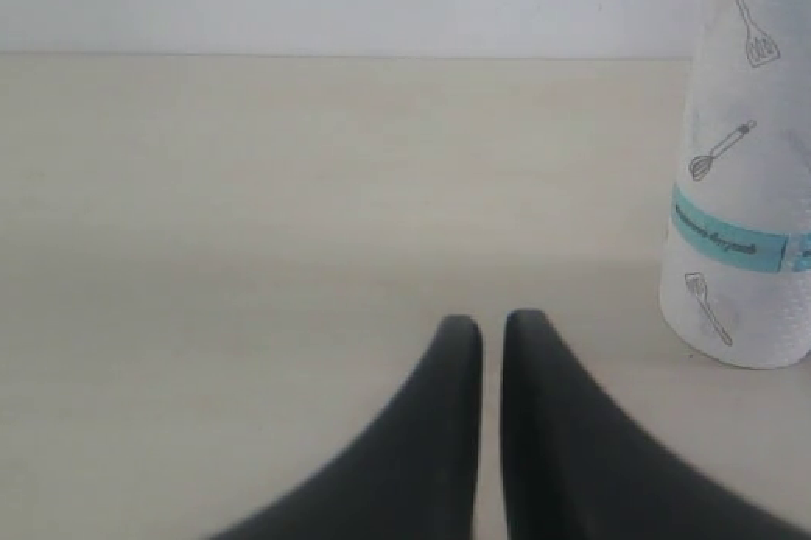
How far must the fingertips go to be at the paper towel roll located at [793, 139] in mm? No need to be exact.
about 223 mm
